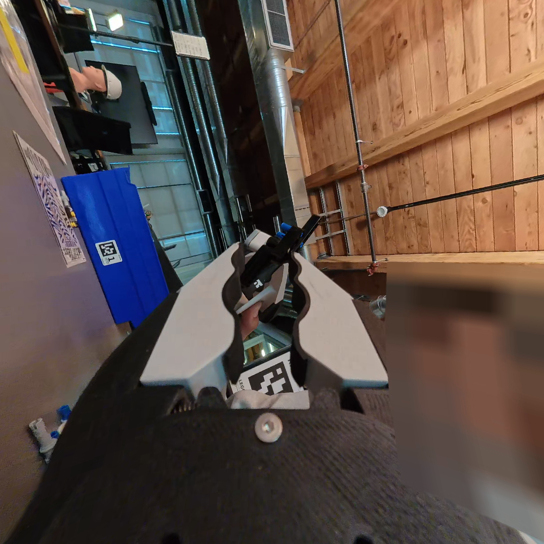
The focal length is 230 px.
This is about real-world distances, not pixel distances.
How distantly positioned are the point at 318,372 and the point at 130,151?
277.4cm

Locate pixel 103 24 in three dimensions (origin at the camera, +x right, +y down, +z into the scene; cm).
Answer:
(-307.4, -452.4, 417.2)

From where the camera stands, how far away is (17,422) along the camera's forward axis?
4.51 inches

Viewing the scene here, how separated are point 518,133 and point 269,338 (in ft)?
12.890

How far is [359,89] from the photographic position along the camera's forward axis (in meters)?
2.661

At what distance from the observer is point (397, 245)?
280.0cm

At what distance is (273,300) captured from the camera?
24.6 centimetres

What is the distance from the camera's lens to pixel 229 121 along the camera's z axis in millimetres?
4827

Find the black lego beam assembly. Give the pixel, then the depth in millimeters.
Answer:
(282, 244), 144 millimeters

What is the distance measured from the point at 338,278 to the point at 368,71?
2.629 metres

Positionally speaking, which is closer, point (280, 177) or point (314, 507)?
point (314, 507)

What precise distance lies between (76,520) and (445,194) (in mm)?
2927

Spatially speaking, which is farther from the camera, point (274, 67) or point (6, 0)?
point (274, 67)

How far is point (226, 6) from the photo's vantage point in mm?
3837

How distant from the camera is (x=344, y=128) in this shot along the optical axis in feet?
9.708

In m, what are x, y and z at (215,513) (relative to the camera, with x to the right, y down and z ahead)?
(-0.010, 0.041, 0.039)

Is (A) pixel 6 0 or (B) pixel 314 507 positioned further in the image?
(A) pixel 6 0

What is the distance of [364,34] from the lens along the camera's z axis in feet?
7.833
